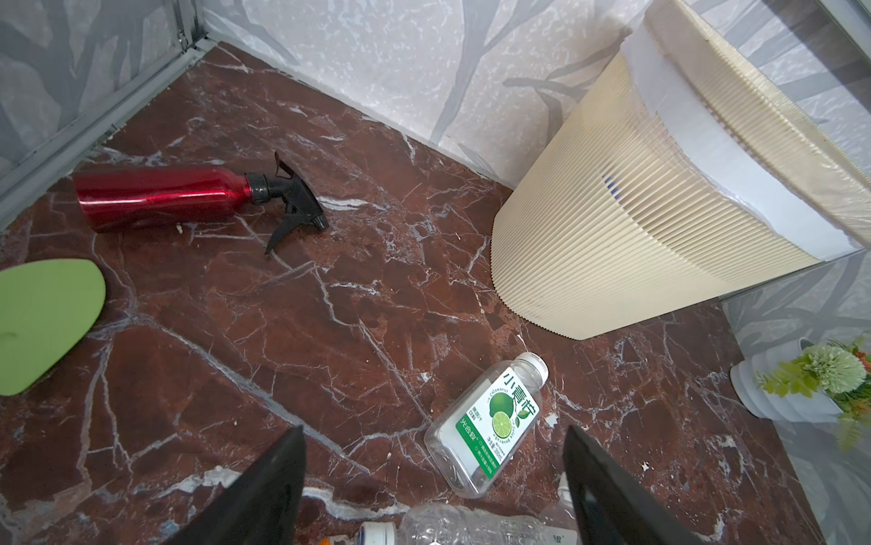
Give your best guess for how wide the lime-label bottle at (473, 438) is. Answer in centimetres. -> approximately 7.4 cm
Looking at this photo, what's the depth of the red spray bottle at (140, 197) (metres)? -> approximately 0.257 m
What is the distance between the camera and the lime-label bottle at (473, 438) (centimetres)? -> approximately 28.2 cm
